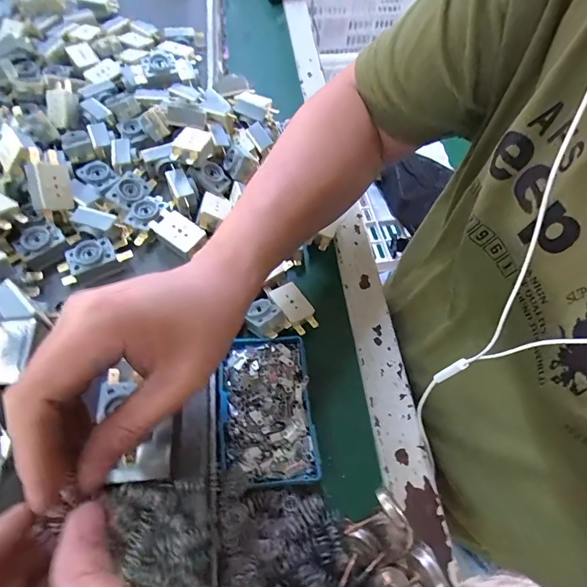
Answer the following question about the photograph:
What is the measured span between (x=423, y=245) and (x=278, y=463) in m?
0.262

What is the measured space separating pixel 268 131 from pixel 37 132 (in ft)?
0.718

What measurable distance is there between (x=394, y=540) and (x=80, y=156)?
418mm

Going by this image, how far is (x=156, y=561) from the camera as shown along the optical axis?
22.1 cm

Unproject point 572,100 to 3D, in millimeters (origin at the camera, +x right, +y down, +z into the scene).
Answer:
(147, -102, 205)

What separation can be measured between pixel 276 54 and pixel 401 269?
478 mm

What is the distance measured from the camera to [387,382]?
331mm

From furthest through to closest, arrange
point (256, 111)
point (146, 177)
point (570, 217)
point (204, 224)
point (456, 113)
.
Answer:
point (256, 111)
point (146, 177)
point (204, 224)
point (456, 113)
point (570, 217)

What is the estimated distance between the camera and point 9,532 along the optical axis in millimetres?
134

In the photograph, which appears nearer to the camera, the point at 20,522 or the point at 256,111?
the point at 20,522

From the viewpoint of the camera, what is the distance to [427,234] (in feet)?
1.325

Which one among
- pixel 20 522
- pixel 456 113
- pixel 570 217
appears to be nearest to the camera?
pixel 20 522

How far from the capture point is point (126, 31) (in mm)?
483

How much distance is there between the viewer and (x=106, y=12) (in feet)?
1.733

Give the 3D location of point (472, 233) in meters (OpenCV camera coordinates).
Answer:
(0.127, -0.042, 0.273)

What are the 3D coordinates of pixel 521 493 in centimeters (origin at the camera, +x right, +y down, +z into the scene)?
(15.3, 13.4, 25.0)

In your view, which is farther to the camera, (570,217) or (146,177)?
(146,177)

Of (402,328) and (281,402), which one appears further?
(402,328)

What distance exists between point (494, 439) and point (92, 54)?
554 millimetres

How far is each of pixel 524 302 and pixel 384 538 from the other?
180 millimetres

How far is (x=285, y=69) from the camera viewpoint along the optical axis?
27.63 inches

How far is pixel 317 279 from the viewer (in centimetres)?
37.4

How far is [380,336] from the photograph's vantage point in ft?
1.160
